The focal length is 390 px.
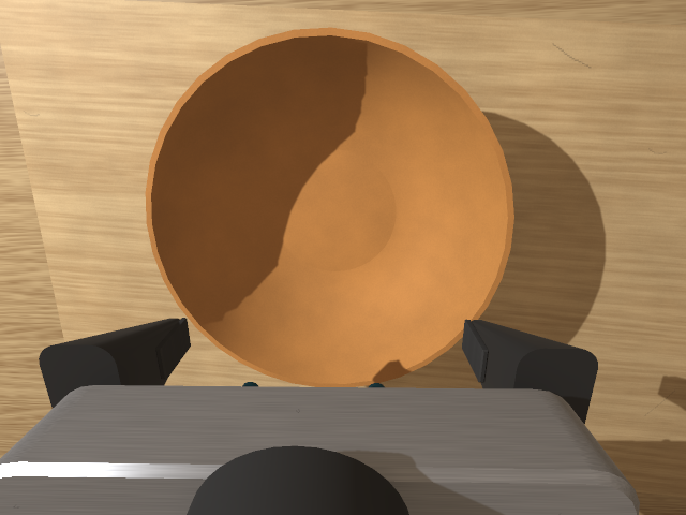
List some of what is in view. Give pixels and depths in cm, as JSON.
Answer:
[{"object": "bowl", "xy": [329, 207], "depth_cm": 24.3}]

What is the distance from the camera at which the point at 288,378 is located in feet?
0.75

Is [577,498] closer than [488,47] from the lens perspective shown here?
Yes

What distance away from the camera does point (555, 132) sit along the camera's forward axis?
22.3 cm

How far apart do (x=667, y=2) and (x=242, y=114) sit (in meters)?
0.22

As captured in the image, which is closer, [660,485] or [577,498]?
[577,498]

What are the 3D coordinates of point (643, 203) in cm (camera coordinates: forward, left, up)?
(23.2, -17.7, 3.2)

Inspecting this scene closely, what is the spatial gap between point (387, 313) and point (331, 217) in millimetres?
70

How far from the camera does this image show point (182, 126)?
19.1cm

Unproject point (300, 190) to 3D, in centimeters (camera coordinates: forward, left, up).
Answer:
(24.1, 2.6, 4.1)

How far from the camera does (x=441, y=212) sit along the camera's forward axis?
0.23 meters

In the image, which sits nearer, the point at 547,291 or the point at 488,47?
the point at 488,47

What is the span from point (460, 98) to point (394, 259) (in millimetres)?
106

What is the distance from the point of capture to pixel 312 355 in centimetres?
24.1

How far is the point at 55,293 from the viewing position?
11.18 inches

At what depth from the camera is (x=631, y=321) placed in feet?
0.84

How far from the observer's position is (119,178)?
25.1cm

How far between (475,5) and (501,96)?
0.156ft
